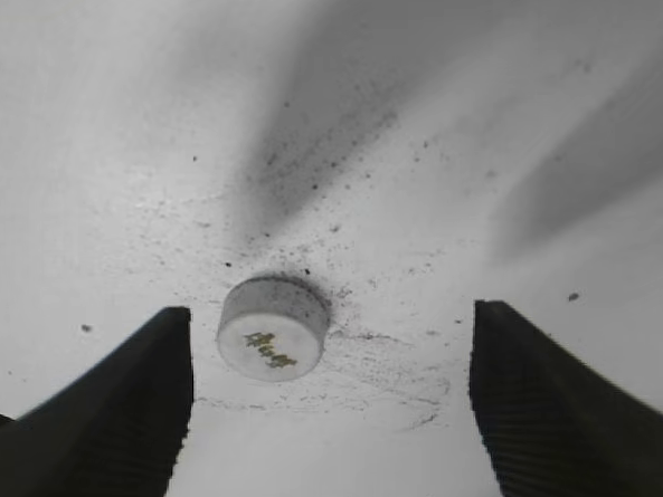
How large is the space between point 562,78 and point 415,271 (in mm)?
57

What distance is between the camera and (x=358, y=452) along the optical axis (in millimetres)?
196

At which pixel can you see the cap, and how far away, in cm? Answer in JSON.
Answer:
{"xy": [272, 327], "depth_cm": 14.0}

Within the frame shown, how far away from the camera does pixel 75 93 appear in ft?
0.38

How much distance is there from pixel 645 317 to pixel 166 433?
0.388ft

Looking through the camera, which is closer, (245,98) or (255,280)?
(245,98)

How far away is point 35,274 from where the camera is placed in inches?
6.03

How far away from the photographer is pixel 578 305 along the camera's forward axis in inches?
5.54

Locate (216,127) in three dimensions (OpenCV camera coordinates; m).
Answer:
(-0.025, -0.026, 0.118)

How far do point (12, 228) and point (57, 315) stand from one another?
0.03 meters

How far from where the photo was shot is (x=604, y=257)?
0.13 m

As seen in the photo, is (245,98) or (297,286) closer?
(245,98)

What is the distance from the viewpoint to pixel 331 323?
155 millimetres

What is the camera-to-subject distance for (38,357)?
0.582 feet

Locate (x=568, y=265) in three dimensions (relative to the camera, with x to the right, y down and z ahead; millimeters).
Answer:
(57, 4, 133)

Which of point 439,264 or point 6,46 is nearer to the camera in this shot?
point 6,46

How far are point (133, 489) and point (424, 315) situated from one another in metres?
0.08

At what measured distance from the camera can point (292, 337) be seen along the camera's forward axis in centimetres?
14.2
